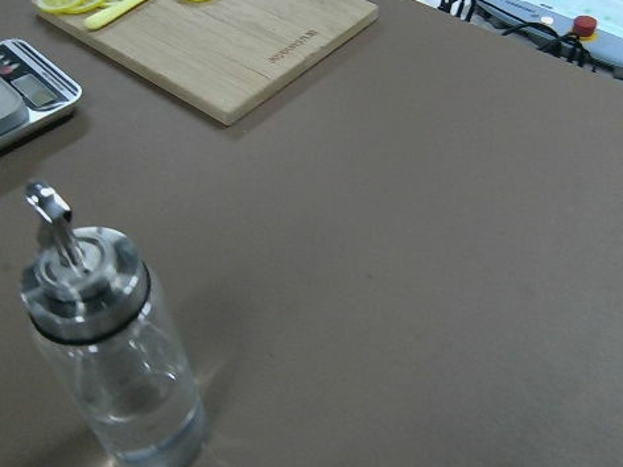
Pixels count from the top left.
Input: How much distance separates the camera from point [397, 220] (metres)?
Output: 0.490 m.
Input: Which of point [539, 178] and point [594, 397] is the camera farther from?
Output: Point [539, 178].
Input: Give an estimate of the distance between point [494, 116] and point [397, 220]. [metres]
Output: 0.162 m.
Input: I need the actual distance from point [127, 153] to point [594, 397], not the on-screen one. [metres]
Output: 0.420 m.
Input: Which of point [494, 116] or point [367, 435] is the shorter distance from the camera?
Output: Point [367, 435].
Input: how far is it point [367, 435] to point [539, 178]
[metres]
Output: 0.269 m.
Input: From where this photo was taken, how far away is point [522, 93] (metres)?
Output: 0.589 m.
